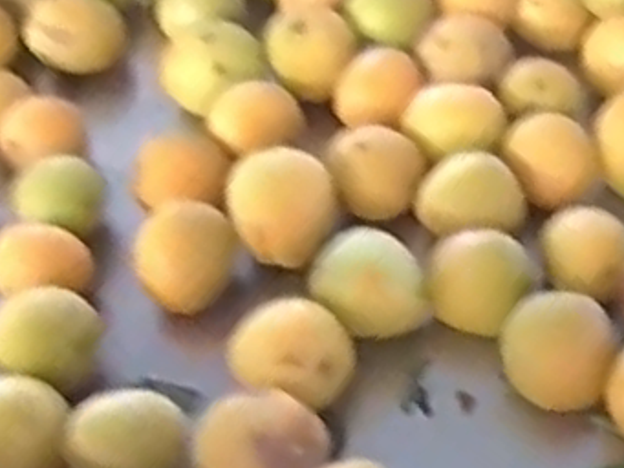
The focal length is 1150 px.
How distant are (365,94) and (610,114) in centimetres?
11.2

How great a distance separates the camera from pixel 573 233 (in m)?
0.455

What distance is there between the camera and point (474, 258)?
45.7cm

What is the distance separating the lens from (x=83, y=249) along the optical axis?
49.2cm

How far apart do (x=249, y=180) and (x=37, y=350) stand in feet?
0.353

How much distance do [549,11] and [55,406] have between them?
300 mm

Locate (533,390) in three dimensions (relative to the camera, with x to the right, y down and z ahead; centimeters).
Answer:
(8.4, 5.9, 42.9)

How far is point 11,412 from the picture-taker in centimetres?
41.5

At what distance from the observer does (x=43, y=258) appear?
484 mm

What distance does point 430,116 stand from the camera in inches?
19.64

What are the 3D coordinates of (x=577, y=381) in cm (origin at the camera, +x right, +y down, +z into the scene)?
(9.9, 5.5, 42.2)

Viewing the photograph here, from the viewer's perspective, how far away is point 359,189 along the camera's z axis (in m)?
0.490

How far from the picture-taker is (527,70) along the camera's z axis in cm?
51.7

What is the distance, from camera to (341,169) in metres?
0.494

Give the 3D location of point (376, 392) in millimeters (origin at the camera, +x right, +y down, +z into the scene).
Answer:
(26, 62, 452)

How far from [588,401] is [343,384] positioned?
0.093 meters
